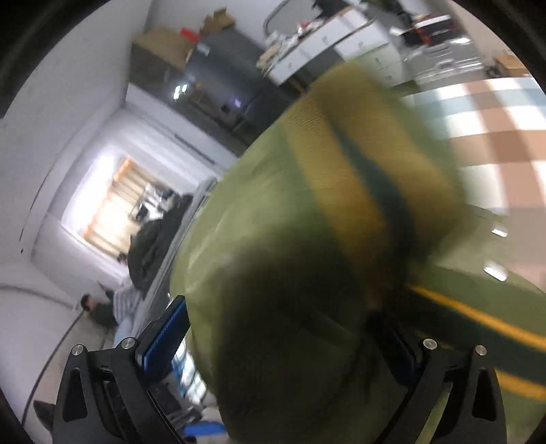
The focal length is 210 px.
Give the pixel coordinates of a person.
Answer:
(113, 307)

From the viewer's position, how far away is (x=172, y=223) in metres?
1.406

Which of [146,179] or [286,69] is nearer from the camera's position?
[286,69]

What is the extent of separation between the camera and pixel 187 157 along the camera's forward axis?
256.2 cm

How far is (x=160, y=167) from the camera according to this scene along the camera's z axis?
8.037 feet

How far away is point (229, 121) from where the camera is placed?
1.930 metres

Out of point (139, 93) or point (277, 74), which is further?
point (139, 93)

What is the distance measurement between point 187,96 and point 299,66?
1286mm

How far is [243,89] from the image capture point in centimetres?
147.7

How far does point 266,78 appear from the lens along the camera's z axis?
4.277 ft

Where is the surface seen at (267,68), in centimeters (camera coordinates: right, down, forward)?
(-9.2, -125.9, 122.7)

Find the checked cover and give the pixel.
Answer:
(495, 129)

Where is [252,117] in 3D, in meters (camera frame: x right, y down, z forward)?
(-0.256, -1.126, 1.777)

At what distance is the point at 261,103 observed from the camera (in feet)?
5.185

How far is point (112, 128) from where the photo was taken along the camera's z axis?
1895 mm

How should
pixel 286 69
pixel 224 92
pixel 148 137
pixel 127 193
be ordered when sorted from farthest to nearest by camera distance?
pixel 127 193 > pixel 148 137 > pixel 224 92 > pixel 286 69

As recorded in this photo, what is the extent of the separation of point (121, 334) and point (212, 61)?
256.6 cm

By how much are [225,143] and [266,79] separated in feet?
3.756

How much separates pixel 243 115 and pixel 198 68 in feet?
2.186
